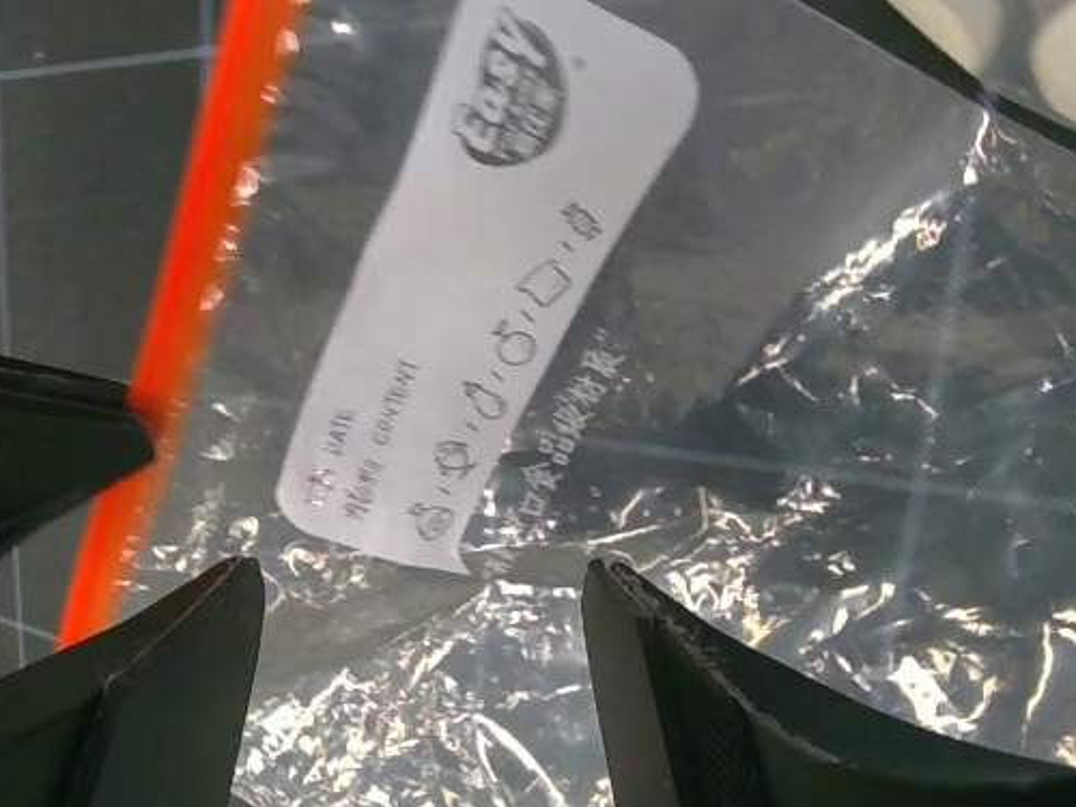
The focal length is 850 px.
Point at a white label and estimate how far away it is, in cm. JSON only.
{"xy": [558, 106], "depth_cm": 21.2}
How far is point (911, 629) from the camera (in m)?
0.194
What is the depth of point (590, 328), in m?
0.218
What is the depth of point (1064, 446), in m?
0.175
